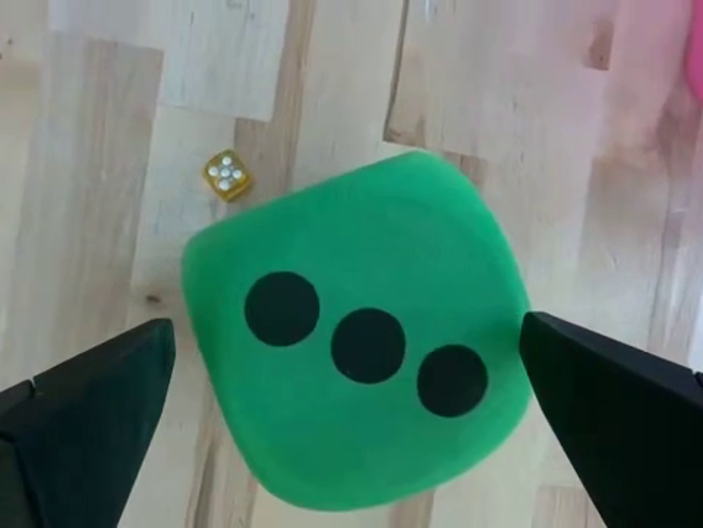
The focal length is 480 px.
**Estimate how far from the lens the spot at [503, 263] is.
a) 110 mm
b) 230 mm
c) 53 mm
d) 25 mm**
a

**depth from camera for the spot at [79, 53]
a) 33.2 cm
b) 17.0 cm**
b

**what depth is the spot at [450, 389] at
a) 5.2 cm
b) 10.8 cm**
b

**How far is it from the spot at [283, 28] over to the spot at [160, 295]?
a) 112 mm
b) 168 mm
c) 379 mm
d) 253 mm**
a

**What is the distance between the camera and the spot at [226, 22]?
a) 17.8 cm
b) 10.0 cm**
a

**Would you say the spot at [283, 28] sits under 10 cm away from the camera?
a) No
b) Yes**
a

